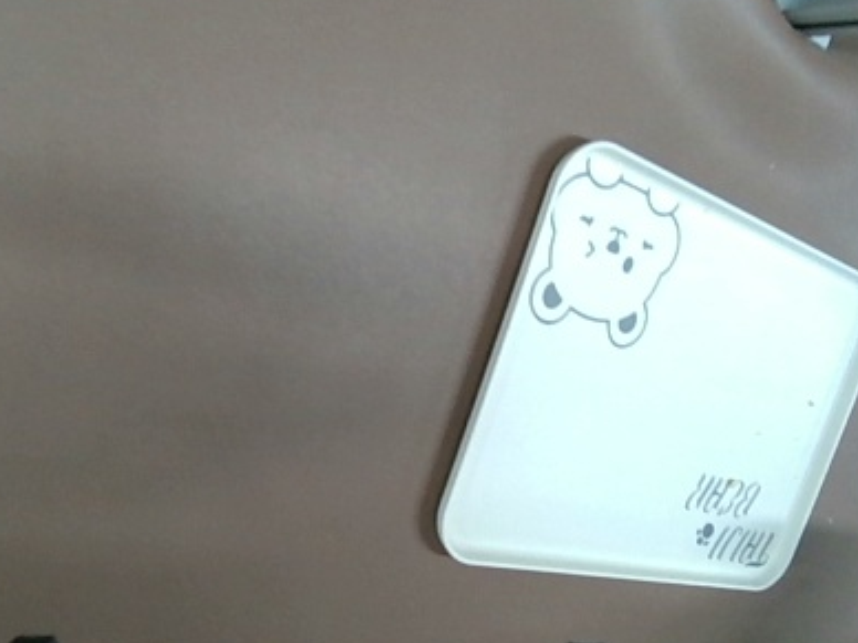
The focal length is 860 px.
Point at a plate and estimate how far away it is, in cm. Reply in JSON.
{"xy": [682, 356], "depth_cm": 58.9}
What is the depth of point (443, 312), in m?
0.484
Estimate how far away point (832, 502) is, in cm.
74.1
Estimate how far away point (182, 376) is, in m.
0.418
